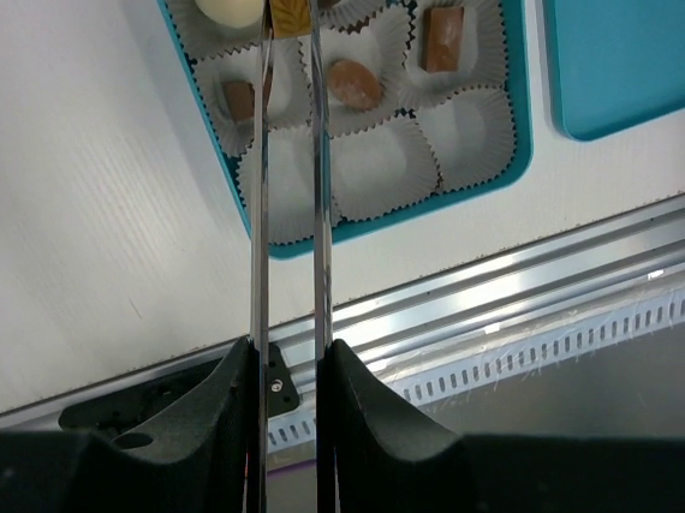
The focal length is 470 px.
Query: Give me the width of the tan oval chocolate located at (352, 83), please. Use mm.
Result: About 24 mm
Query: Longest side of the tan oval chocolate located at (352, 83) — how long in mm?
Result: About 37 mm
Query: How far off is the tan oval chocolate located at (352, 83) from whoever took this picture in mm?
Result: About 294 mm
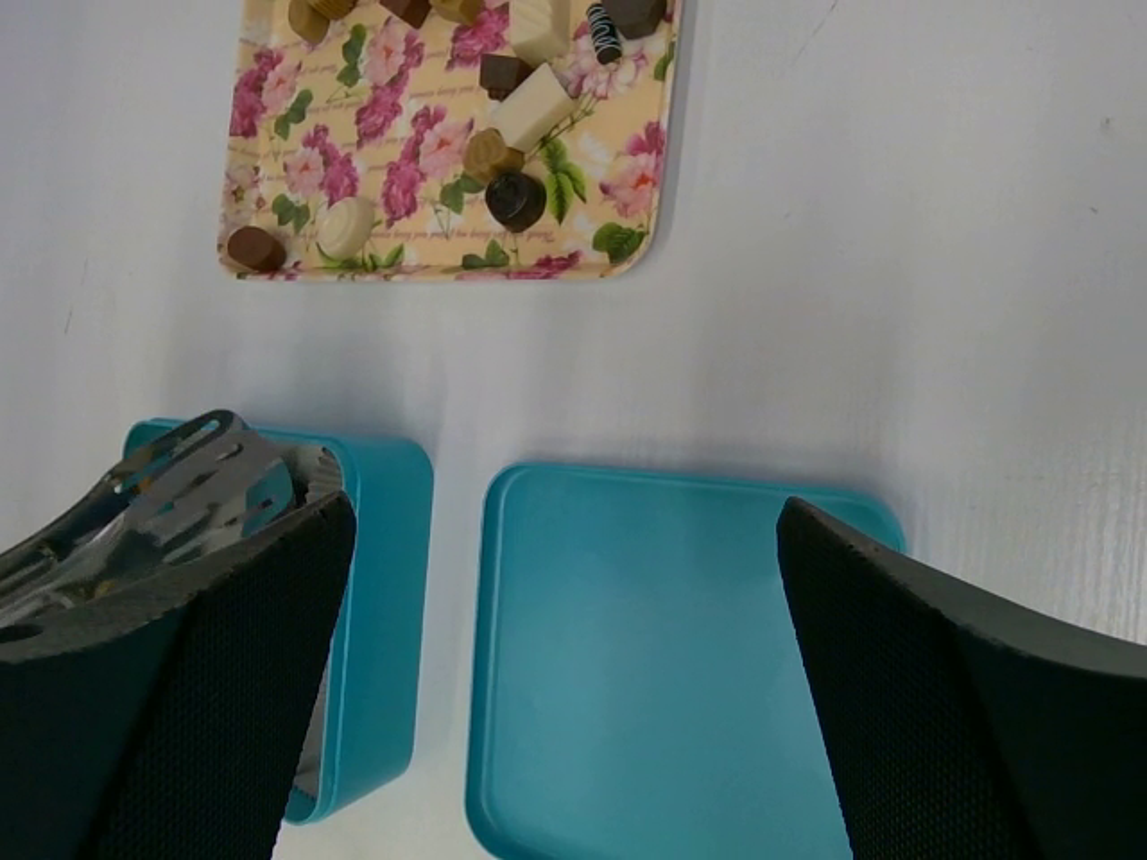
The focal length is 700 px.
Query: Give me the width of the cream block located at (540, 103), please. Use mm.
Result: About 24 mm
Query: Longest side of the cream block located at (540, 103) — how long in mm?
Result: About 35 mm
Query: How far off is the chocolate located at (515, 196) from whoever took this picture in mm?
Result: About 327 mm
